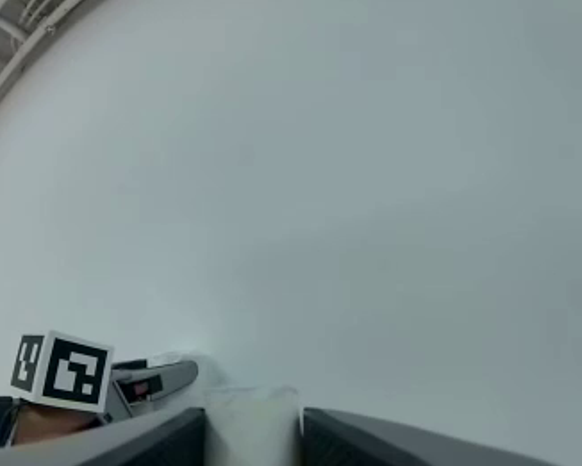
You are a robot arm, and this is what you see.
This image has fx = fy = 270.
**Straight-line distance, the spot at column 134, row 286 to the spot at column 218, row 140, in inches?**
10.3 in.

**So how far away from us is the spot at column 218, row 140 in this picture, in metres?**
0.392 m.

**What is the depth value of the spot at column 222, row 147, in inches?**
15.3 in.

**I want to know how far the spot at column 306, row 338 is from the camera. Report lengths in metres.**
0.300 m.

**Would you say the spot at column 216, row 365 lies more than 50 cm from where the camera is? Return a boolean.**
False

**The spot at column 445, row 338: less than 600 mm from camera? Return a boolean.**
True

